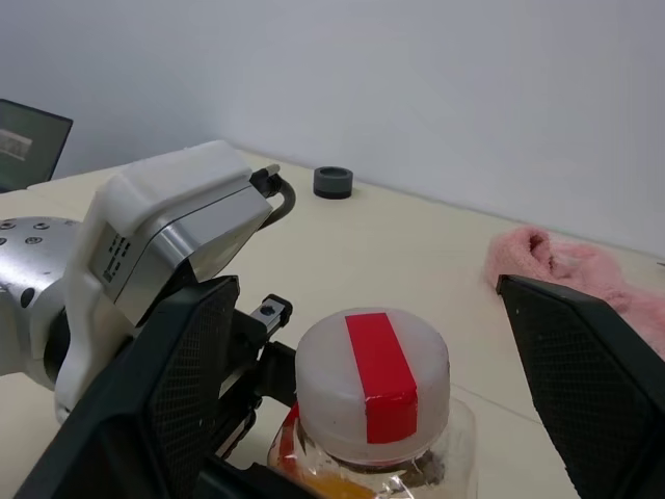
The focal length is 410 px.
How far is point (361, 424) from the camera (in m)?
0.092
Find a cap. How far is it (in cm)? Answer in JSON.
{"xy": [372, 383], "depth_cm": 9.4}
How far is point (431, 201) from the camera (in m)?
0.681
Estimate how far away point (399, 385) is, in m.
0.093
